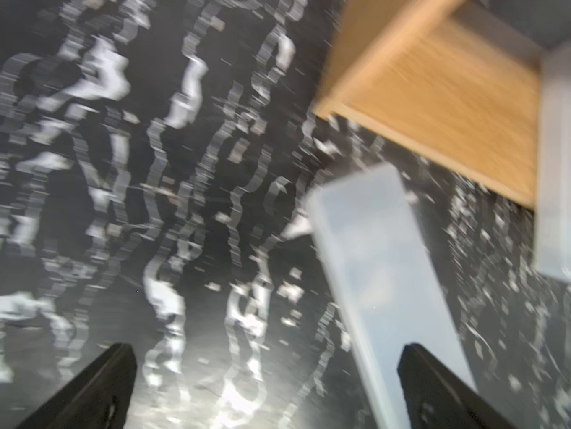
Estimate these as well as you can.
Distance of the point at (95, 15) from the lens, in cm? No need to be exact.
17
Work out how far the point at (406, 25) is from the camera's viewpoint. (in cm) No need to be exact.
13
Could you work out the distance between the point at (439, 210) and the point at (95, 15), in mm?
294
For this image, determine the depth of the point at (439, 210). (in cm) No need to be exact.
25
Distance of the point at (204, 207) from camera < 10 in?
Yes.
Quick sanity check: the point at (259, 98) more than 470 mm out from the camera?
No.
